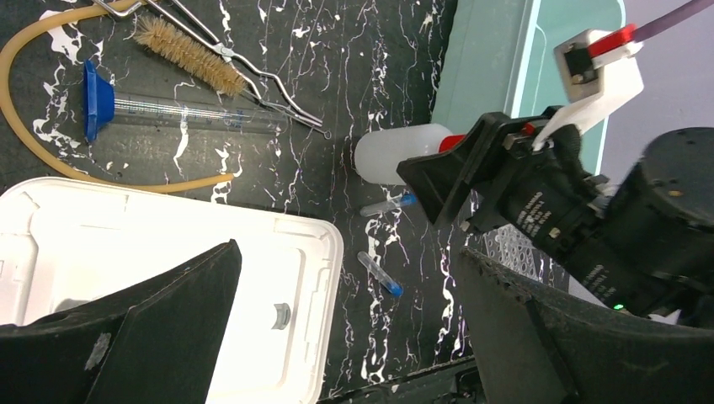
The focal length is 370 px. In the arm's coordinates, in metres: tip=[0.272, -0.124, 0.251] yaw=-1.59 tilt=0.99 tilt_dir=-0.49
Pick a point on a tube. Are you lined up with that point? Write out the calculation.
Tube: pixel (55, 21)
Where the gripper would land if lowered vertically: (204, 216)
Error right in the image ≈ -0.106 m
Error up in the image ≈ 0.152 m
Image right, in the arm's axes = (cos(yaw), sin(yaw)) = (cos(-1.59), sin(-1.59)) = (-0.019, -1.000)
Image up, in the arm's axes = (-sin(yaw), cos(yaw)) = (1.000, -0.019)
Move = error right * image right + error up * image up = -0.106 * (-0.019, -1.000) + 0.152 * (1.000, -0.019) = (0.154, 0.103) m
Goal = tip + move = (0.272, -0.124) + (0.154, 0.103) = (0.426, -0.021) m
Length of the move = sqrt(0.154^2 + 0.103^2) = 0.185 m
Lined up (within 0.02 m)? 0.185 >= 0.02, so no
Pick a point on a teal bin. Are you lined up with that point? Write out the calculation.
Teal bin: pixel (499, 73)
Where the gripper would land if lowered vertically: (204, 216)
Error right in the image ≈ 0.283 m
Error up in the image ≈ 0.154 m
Image right, in the arm's axes = (cos(yaw), sin(yaw)) = (cos(-1.59), sin(-1.59)) = (-0.019, -1.000)
Image up, in the arm's axes = (-sin(yaw), cos(yaw)) = (1.000, -0.019)
Move = error right * image right + error up * image up = 0.283 * (-0.019, -1.000) + 0.154 * (1.000, -0.019) = (0.149, -0.286) m
Goal = tip + move = (0.272, -0.124) + (0.149, -0.286) = (0.421, -0.410) m
Length of the move = sqrt(0.149^2 + (-0.286)^2) = 0.322 m
Lined up (within 0.02 m)? 0.322 >= 0.02, so no
